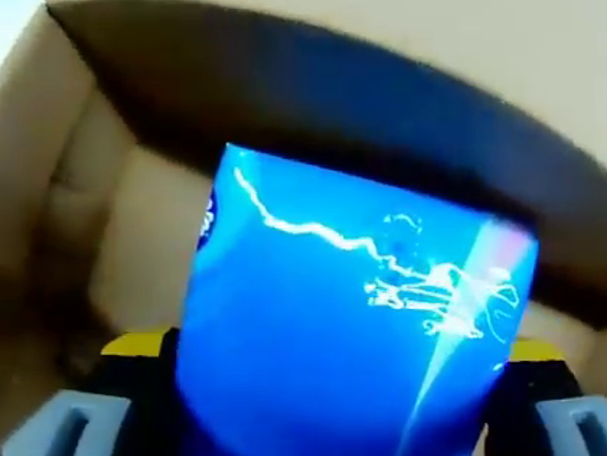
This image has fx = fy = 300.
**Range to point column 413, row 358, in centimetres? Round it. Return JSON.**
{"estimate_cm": 7}

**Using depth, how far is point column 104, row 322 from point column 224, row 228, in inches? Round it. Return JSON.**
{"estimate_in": 4}

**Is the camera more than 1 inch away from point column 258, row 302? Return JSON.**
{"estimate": true}

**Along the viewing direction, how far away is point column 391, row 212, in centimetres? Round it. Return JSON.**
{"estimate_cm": 7}

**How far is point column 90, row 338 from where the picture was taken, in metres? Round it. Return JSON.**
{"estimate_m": 0.13}

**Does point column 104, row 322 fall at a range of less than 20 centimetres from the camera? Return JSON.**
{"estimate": true}

